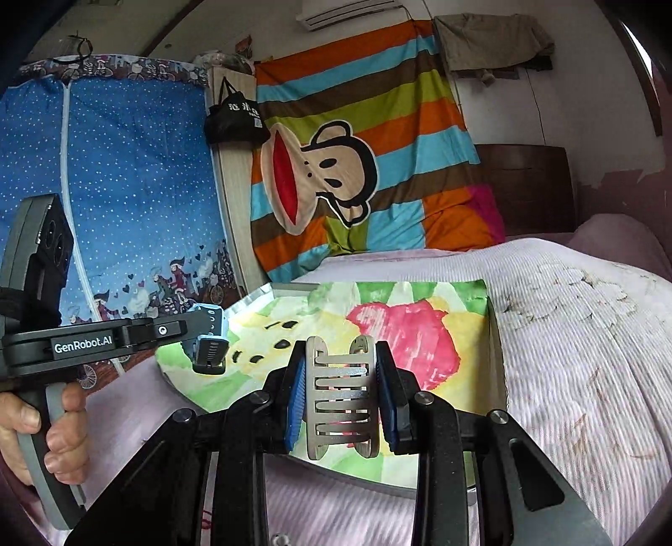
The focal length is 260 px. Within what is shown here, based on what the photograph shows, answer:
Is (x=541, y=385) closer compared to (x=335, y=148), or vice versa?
(x=541, y=385)

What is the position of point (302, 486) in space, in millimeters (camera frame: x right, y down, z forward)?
(-25, 143, 139)

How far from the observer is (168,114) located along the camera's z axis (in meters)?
0.777

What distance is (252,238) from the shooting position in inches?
55.52

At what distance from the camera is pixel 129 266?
702mm

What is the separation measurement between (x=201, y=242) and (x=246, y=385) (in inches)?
37.84

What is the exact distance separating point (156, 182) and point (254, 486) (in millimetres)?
1110

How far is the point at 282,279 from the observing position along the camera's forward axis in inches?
55.09

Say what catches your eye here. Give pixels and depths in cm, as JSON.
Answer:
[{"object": "hair clip", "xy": [340, 398], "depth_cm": 10.1}, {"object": "tray", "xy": [493, 336], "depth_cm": 22.6}]

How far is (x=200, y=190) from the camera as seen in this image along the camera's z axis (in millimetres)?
1007

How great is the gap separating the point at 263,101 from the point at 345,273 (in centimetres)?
149.1

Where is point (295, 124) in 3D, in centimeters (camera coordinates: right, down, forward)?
(-25.8, -97.1, 135.3)

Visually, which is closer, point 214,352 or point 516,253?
point 214,352

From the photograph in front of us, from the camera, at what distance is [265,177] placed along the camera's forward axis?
53.16 inches

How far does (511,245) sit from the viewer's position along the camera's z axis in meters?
0.365

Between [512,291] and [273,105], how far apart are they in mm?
1665

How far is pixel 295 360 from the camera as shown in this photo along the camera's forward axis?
10.0 cm

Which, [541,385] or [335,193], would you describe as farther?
[335,193]
